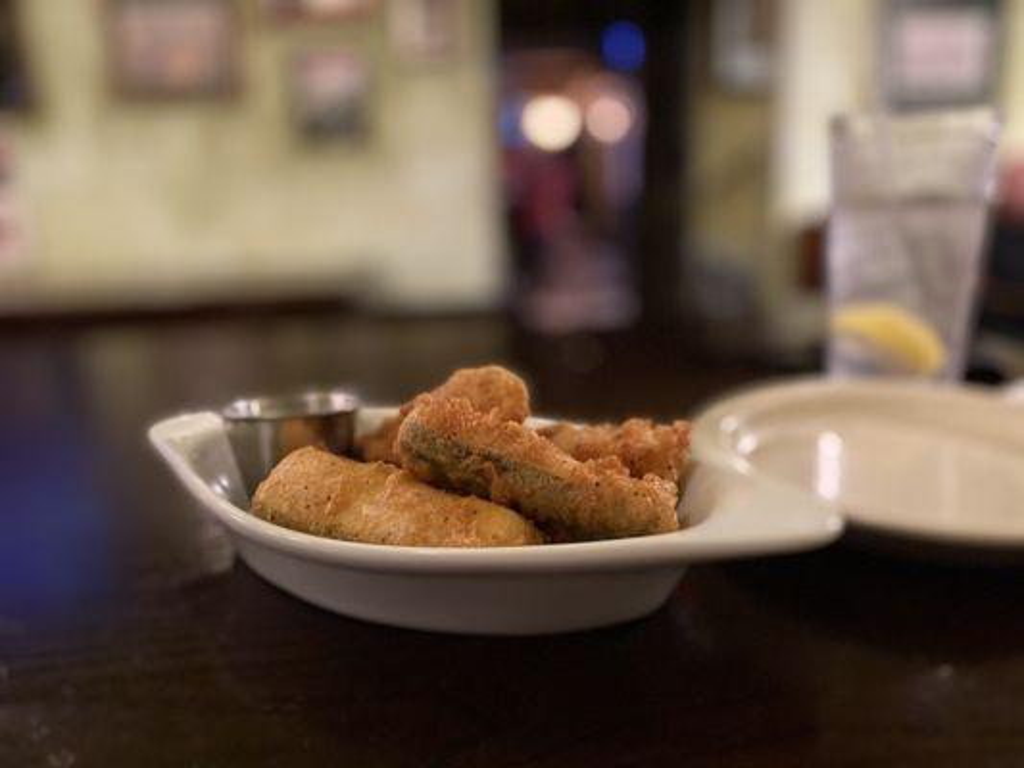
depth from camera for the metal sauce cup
52.0 cm
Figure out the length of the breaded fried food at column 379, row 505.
9.6 cm
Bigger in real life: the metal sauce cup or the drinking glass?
the drinking glass
